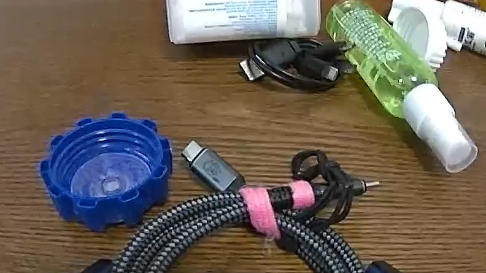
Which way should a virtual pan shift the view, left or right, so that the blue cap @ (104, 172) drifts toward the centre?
left
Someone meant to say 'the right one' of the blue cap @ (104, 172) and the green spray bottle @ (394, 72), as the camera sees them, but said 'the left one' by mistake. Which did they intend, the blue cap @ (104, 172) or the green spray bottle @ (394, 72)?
the green spray bottle
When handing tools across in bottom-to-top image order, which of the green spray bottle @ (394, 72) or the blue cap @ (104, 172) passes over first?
the blue cap
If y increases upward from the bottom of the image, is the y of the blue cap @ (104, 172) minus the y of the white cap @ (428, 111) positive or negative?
negative
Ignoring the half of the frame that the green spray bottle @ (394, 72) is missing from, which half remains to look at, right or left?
right
